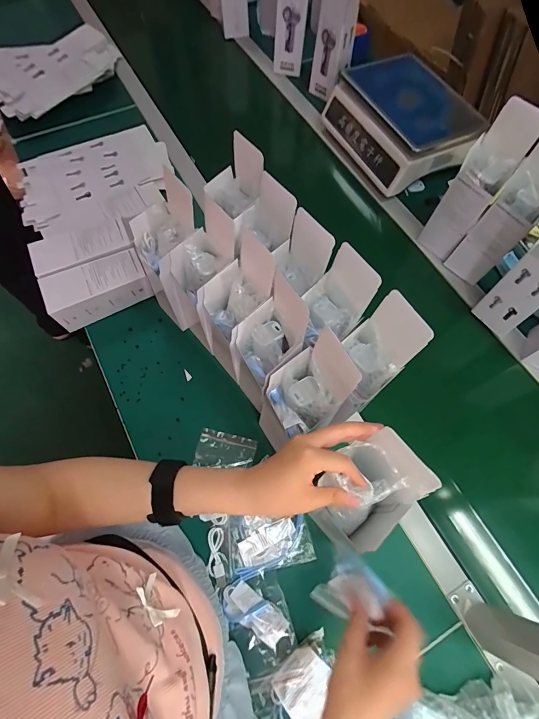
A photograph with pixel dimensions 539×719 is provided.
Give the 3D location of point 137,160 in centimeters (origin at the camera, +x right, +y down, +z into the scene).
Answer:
(-27.9, -42.1, 76.0)

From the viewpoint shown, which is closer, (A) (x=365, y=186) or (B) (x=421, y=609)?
(B) (x=421, y=609)

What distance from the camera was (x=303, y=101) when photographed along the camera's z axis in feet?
3.10

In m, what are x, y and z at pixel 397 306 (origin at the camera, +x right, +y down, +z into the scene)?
(0.141, -0.059, 0.396)

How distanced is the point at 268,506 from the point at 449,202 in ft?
1.96

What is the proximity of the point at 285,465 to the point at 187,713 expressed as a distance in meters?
0.19

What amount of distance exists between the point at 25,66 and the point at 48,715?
1.15 meters

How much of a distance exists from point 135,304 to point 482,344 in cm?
66.8

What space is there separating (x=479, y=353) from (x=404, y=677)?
597mm

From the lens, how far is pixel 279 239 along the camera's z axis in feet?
1.58

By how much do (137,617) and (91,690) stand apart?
0.10 meters

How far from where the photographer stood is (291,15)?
2.656ft

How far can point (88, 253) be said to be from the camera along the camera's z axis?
23.54 inches

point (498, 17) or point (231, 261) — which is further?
point (498, 17)

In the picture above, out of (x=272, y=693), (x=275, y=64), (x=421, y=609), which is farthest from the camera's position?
(x=275, y=64)

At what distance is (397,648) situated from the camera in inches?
11.91

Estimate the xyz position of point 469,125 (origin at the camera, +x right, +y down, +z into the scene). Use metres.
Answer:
(0.398, -0.465, 0.714)

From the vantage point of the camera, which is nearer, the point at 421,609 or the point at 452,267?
the point at 421,609

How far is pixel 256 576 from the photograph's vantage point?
0.48 m

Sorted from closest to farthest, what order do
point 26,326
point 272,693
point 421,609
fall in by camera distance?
point 272,693
point 421,609
point 26,326

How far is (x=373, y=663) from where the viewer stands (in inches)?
12.00

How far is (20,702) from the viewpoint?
0.17 meters

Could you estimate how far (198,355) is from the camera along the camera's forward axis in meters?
0.61
